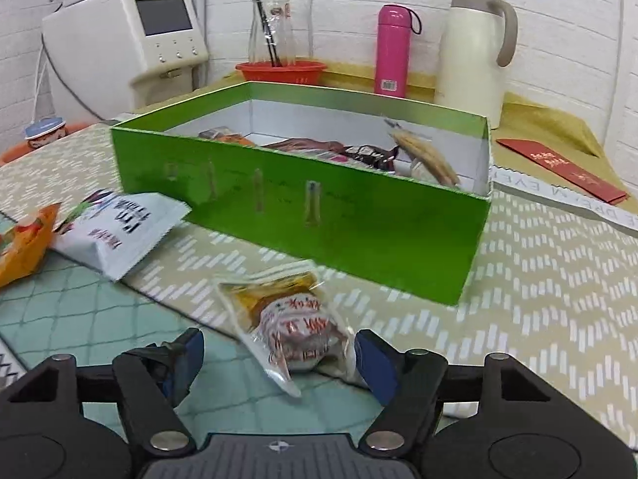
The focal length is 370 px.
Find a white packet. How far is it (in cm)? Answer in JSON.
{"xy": [282, 313], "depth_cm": 14.9}
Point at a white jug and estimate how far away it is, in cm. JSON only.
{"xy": [479, 37], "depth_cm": 47.5}
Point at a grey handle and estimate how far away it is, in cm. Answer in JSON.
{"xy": [512, 26], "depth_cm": 40.8}
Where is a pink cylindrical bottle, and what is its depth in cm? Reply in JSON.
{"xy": [394, 24], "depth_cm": 56.8}
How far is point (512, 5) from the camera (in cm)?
48.6
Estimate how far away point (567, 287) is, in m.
0.198
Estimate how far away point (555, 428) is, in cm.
4.7
